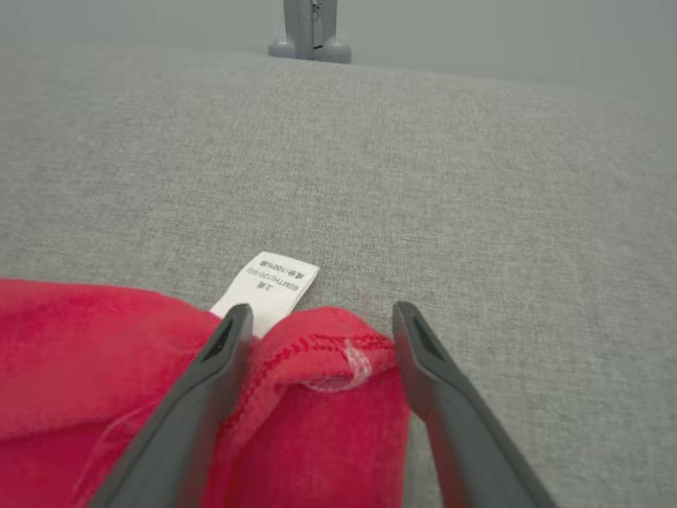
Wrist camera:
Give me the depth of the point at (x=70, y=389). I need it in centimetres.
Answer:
9.1 centimetres
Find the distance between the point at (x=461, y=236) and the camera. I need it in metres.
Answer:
0.148 metres
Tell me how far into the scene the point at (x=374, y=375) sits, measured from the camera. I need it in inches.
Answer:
3.9 inches
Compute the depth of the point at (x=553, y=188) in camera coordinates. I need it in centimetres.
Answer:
17.0 centimetres
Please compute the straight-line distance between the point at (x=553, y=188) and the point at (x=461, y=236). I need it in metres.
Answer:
0.060 metres
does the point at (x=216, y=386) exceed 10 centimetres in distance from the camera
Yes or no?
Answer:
No
